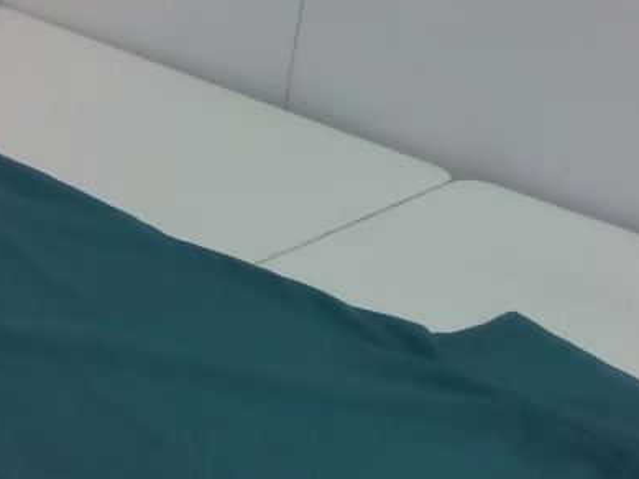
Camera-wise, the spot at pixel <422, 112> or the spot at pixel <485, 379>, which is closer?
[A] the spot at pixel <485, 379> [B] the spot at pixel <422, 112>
[A] the spot at pixel <485, 379>
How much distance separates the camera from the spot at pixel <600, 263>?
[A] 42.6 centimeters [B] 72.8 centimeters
[B] 72.8 centimeters
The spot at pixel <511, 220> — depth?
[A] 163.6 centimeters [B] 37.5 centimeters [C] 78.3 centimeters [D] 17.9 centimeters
[C] 78.3 centimeters
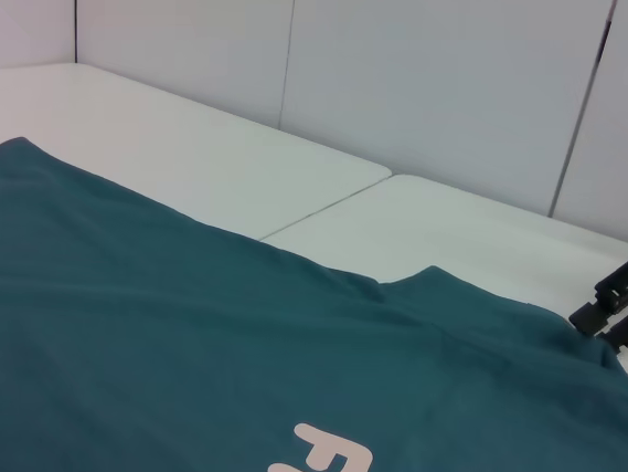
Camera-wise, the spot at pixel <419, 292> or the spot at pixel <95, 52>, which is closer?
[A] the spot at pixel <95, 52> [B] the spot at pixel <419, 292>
[B] the spot at pixel <419, 292>
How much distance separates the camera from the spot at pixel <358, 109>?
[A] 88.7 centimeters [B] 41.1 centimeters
[A] 88.7 centimeters
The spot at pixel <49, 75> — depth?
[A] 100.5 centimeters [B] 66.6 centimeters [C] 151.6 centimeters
[A] 100.5 centimeters
